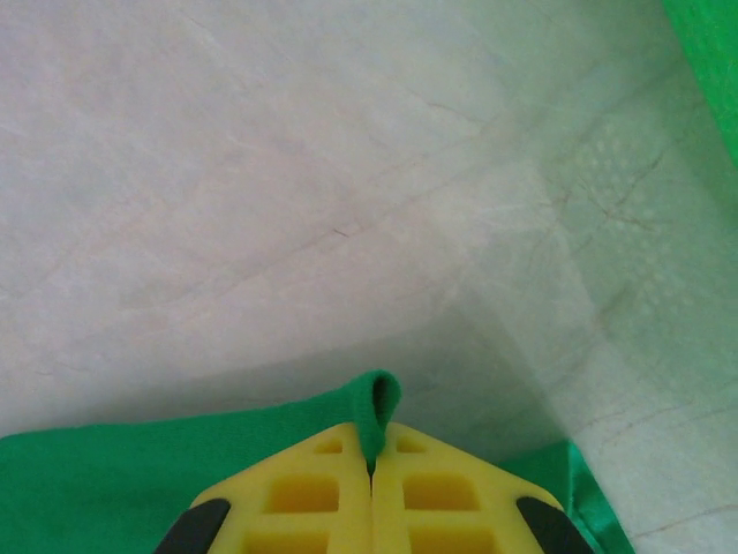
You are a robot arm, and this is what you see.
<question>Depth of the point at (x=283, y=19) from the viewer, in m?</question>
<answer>Approximately 0.169 metres</answer>
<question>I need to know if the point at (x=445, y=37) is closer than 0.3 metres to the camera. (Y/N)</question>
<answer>Y</answer>
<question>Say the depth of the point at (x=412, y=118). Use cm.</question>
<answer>Approximately 15.6 centimetres</answer>
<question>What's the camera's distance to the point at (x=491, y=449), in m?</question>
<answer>Approximately 0.151 metres</answer>
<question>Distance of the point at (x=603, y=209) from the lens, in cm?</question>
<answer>Approximately 13.9 centimetres</answer>
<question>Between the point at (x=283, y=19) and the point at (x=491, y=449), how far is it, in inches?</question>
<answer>Approximately 6.8 inches</answer>
